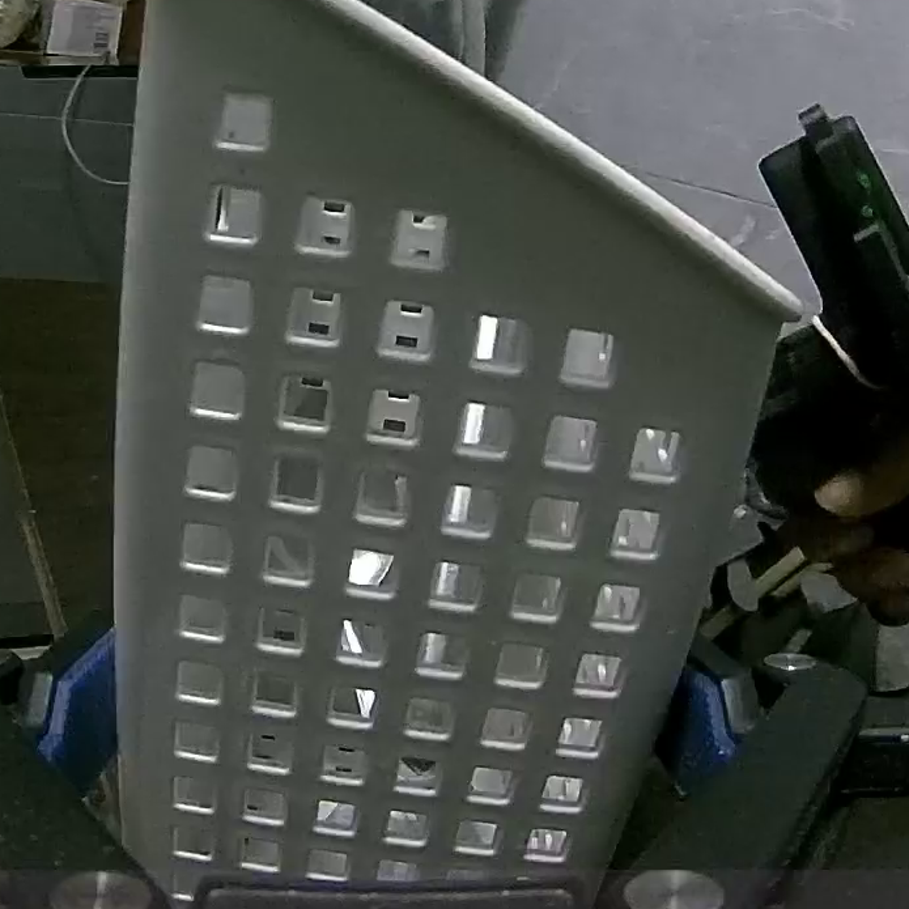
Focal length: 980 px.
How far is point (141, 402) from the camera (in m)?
0.107
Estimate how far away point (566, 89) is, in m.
0.841
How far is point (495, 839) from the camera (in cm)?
12.1
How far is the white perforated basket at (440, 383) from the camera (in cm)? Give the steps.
True size ≈ 7.1 cm
Edge pixels: (120, 392), (752, 428)
Size in pixels = √((752 − 120)² + (428 − 392)²) = 633 px
Depth = focal length × true size / size in pixels = 980 × 7.1 / 633 = 11.0 cm
